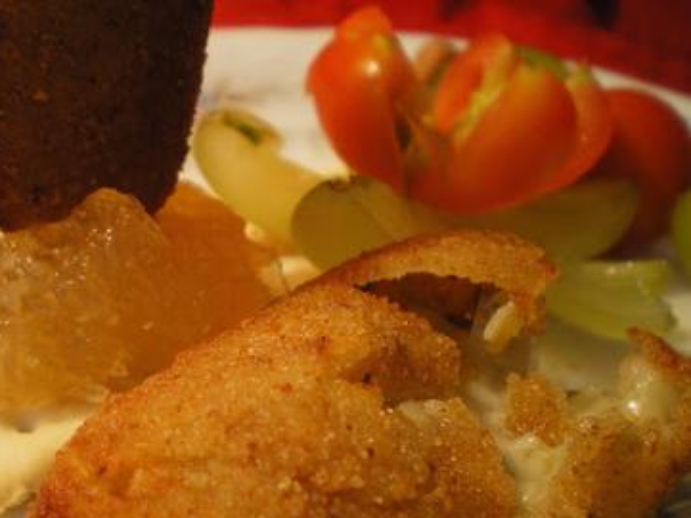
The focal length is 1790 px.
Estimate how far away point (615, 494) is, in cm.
16.3
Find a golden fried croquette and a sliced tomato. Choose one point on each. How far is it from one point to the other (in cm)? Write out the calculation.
Golden fried croquette: pixel (270, 494), depth ≈ 15.3 cm
Sliced tomato: pixel (462, 123), depth ≈ 23.7 cm
Offset in the image plane ≈ 4.9 cm
Depth offset = 23.7 - 15.3 = 8.4 cm
Distance = sqrt(offset in the image plane^2 + depth offset^2) = sqrt(4.9^2 + 8.4^2) = 9.7 cm
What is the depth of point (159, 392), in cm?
16.2
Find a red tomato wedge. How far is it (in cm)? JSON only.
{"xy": [364, 94], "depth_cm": 23.8}
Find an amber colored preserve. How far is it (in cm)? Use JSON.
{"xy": [48, 293], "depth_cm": 18.7}
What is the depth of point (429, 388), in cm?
16.6
